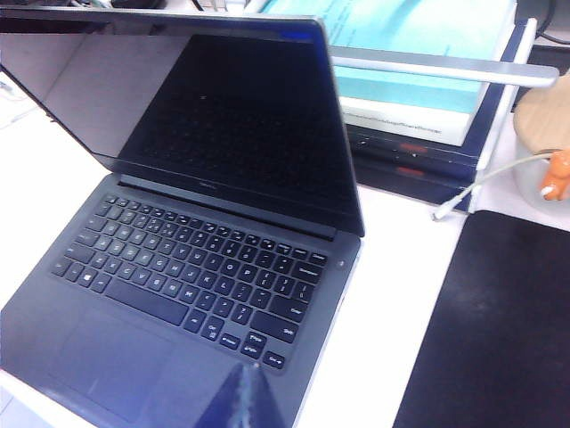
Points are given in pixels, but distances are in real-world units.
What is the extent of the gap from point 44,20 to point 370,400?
341mm

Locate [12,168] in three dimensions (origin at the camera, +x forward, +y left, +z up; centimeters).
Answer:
(56.2, 38.4, 6.2)

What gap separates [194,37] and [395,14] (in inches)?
10.12

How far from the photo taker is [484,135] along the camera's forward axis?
358 millimetres

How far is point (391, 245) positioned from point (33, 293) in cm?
35.9

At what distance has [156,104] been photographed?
29.5 centimetres

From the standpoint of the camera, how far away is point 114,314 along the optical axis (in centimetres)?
37.8

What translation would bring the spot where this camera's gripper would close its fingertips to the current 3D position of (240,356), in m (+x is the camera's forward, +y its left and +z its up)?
(0.236, 0.032, -0.080)

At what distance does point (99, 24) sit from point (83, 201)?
0.308 metres

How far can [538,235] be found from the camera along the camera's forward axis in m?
0.343

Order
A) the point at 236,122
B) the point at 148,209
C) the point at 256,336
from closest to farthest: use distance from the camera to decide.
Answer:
the point at 236,122, the point at 256,336, the point at 148,209

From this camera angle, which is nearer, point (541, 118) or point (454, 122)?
point (541, 118)

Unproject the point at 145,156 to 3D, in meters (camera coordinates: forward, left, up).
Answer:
(0.389, 0.139, 0.054)

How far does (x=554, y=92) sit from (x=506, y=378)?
22.4cm

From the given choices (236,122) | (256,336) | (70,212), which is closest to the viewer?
(236,122)

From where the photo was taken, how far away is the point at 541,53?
0.451 meters

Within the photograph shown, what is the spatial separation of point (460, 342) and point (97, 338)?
0.310 m

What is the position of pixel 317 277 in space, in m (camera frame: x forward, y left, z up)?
(0.353, -0.024, -0.057)

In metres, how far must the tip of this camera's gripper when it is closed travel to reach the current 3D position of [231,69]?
0.181

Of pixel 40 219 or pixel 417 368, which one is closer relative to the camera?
pixel 417 368

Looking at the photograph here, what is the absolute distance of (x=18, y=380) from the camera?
0.367 metres

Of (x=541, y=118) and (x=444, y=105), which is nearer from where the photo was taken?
(x=541, y=118)

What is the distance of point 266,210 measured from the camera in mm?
401

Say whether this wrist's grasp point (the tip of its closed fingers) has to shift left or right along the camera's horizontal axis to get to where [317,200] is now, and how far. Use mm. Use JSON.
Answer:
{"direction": "right", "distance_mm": 32}

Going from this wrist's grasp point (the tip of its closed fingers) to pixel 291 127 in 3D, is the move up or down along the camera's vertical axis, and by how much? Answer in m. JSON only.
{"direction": "up", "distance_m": 0.092}

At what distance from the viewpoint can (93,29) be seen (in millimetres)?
243

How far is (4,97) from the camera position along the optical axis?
67.3 cm
